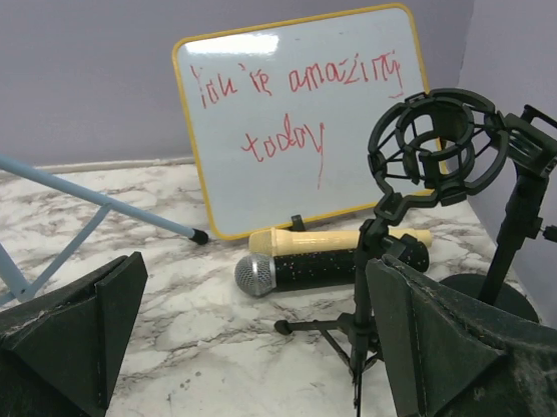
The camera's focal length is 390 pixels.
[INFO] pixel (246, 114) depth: 54 centimeters
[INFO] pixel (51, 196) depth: 70 centimeters
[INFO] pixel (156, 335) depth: 45 centimeters
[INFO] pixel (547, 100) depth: 46 centimeters
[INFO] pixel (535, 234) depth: 33 centimeters
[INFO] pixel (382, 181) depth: 28 centimeters
